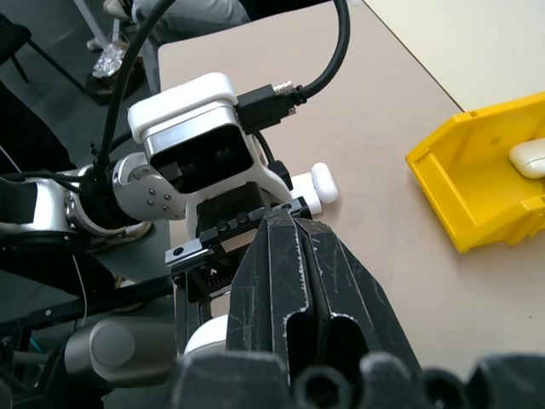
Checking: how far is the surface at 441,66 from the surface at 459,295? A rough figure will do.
0.33 meters
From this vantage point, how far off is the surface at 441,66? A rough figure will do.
0.46 meters
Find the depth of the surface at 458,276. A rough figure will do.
0.30 meters
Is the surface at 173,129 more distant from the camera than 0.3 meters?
No
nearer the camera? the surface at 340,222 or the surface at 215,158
The surface at 215,158
